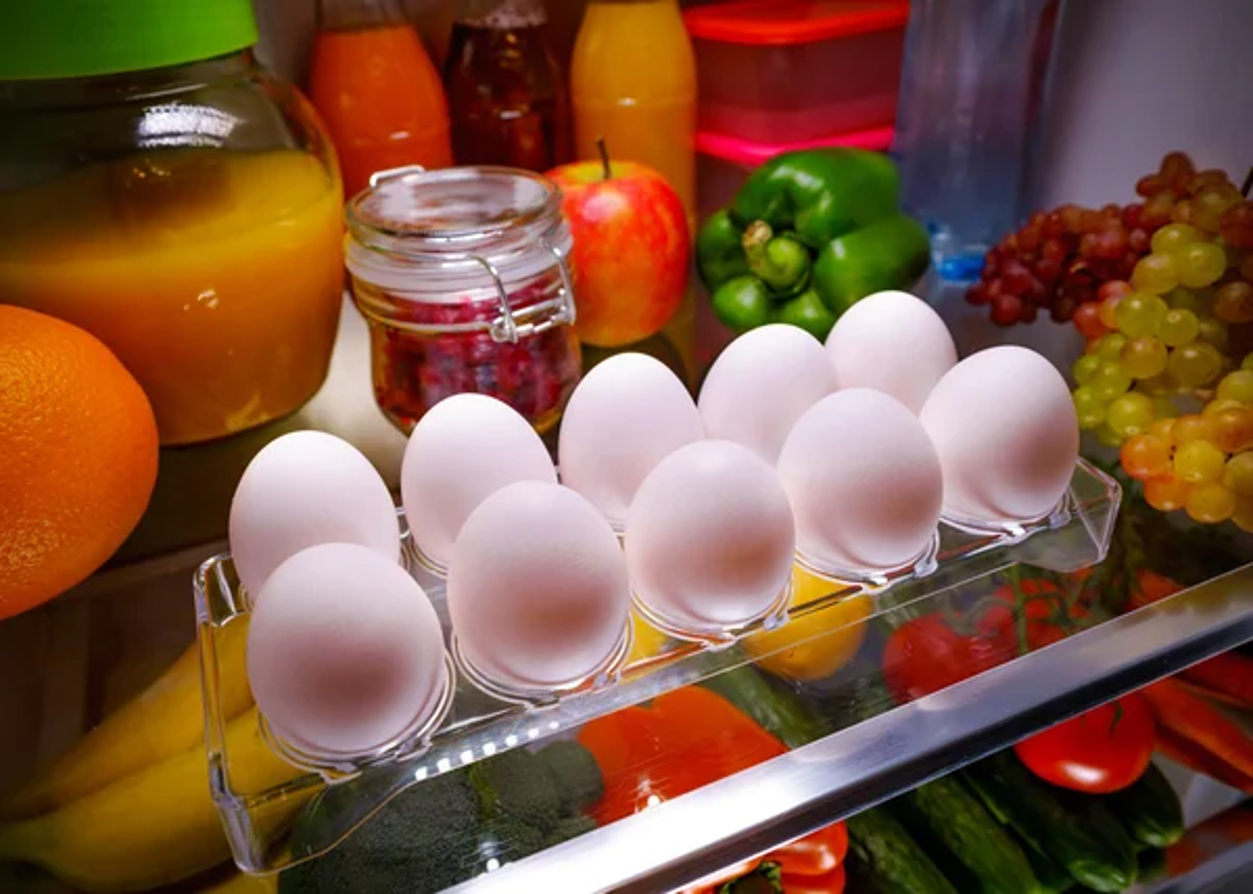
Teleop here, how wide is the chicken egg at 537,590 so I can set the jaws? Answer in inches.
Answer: ~1.8 inches
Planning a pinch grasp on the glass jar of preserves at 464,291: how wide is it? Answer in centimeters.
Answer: ~7.3 centimeters
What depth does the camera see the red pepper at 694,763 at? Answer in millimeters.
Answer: ~461 millimeters
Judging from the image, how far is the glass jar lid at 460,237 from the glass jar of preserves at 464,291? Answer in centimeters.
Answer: ~1.9 centimeters
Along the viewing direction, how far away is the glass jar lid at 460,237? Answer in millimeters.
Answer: ~551 millimeters
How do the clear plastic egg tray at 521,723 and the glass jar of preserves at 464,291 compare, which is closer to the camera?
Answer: The clear plastic egg tray
